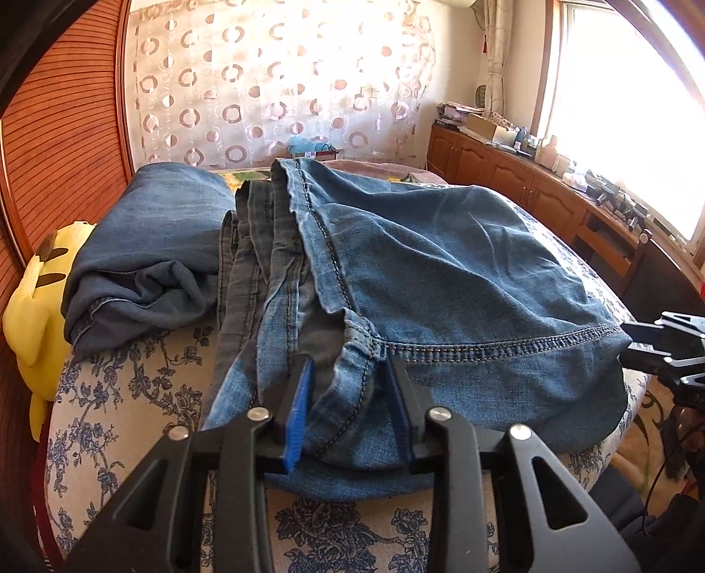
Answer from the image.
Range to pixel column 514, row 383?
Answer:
112 mm
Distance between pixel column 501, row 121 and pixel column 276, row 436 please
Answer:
2142 mm
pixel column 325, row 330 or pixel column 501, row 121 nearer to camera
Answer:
Pixel column 325, row 330
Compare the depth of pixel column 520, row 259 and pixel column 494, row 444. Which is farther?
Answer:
Pixel column 520, row 259
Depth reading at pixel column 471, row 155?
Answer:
1594 mm
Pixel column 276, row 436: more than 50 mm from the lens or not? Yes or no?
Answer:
Yes
